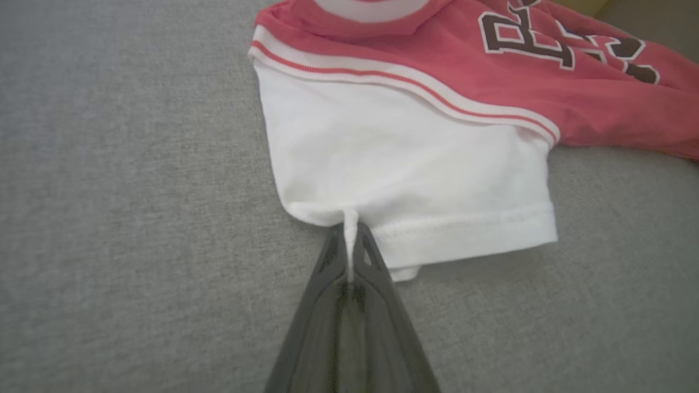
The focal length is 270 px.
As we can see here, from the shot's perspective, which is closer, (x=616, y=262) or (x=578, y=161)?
(x=616, y=262)

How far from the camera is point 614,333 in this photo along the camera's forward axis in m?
0.112

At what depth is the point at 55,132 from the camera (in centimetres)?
9.1

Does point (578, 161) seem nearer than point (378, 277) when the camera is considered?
No

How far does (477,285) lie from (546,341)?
0.036m

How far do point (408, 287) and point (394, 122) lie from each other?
0.075 m

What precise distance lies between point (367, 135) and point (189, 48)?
0.319ft

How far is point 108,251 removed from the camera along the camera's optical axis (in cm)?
7.9

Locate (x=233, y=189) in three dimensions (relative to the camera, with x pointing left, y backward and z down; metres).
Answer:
(0.042, -0.097, -0.007)

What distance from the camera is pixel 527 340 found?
10.0cm

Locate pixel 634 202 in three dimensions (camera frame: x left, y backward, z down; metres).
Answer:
(-0.170, -0.151, -0.004)

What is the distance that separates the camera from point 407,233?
0.101 metres

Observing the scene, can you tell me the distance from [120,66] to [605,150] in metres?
0.273

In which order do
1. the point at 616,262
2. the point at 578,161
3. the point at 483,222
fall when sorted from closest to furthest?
the point at 483,222 → the point at 616,262 → the point at 578,161

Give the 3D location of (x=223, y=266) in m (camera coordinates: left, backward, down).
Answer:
(0.040, -0.085, 0.019)

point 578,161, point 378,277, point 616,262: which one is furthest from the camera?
point 578,161

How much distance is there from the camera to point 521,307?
105mm

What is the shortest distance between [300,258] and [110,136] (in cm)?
8.4

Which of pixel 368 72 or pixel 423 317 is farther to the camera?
pixel 368 72

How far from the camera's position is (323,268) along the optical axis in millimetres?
81

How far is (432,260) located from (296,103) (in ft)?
0.286

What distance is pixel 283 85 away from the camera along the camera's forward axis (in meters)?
0.118

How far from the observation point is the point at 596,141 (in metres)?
0.153
